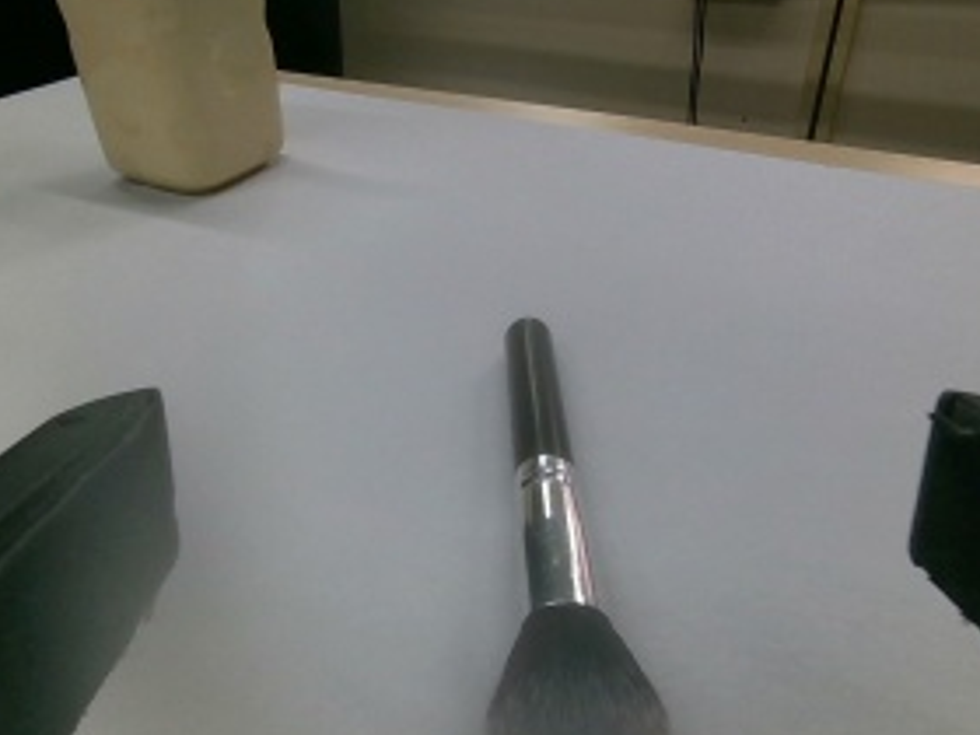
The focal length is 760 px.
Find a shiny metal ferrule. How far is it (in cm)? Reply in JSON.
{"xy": [558, 565], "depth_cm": 17.7}
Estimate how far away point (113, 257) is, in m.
0.350
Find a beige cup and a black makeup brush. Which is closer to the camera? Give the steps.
Beige cup: pixel (159, 8), depth ≈ 35.2 cm
Black makeup brush: pixel (579, 719), depth ≈ 14.1 cm
Compare the depths: 14.1 < 35.2
Closer: black makeup brush
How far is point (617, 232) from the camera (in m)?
0.353
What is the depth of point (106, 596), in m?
0.075
